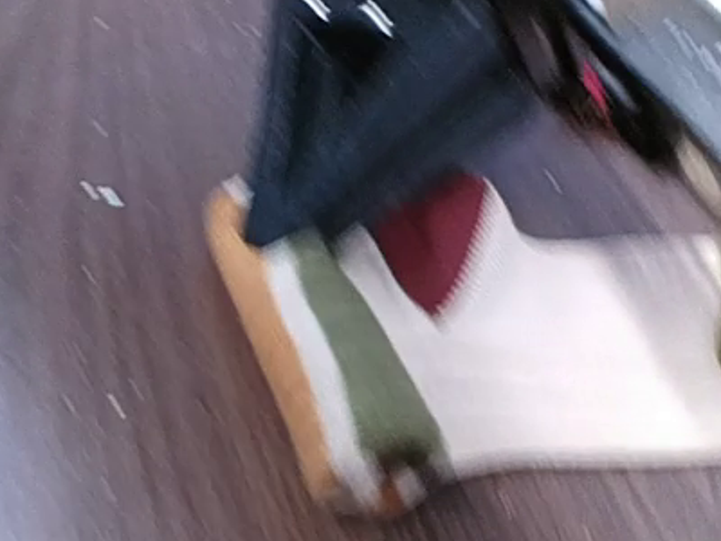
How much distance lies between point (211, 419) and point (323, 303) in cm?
3.9

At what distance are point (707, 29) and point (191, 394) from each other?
0.467 feet

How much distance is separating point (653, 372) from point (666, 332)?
0.80 inches

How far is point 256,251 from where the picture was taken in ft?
0.493

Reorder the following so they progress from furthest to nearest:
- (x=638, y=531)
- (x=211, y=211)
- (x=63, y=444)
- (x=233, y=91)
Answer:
(x=233, y=91), (x=211, y=211), (x=638, y=531), (x=63, y=444)

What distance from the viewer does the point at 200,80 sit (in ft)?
0.716

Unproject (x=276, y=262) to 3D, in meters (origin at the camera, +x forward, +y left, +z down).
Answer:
(0.146, 0.020, -0.002)

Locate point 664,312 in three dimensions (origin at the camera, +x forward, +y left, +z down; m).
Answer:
(0.203, -0.110, 0.014)

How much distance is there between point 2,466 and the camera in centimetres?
11.9

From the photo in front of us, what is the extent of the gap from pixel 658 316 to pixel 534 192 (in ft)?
0.215

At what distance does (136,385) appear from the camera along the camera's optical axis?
0.141m

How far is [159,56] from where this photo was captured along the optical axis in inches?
8.73

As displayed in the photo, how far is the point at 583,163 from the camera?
24.7 cm

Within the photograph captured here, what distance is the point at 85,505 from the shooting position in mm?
120

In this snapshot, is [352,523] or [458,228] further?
[458,228]

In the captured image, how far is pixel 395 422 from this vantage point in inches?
4.70

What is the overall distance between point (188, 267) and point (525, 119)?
0.100 m

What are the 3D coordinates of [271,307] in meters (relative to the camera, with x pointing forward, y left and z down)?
(0.142, 0.021, 0.009)

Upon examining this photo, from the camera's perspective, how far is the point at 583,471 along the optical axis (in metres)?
0.157

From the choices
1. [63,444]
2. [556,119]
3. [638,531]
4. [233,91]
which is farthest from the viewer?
[556,119]

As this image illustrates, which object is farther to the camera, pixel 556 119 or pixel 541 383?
pixel 556 119

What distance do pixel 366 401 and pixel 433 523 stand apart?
0.042 metres
